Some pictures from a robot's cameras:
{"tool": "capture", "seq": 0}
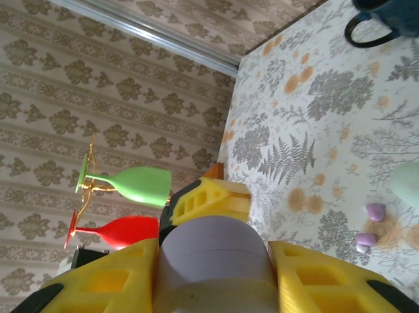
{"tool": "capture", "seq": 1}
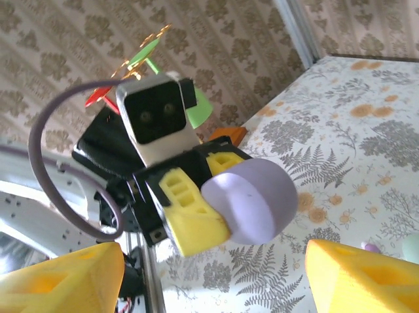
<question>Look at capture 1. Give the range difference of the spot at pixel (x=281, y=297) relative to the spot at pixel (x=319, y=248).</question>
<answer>11.3 inches.</answer>
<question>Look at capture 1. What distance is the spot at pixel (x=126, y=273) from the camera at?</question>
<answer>20.6 inches.</answer>
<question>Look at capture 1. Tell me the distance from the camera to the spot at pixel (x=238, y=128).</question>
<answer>28.7 inches.</answer>
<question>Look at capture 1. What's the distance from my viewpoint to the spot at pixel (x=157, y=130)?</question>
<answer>7.4 inches.</answer>
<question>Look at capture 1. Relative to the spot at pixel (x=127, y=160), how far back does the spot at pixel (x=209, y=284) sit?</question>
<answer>8.6 inches.</answer>
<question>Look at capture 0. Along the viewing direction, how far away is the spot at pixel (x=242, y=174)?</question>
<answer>23.9 inches.</answer>
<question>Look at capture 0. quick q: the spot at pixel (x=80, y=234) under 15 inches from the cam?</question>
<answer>No.</answer>
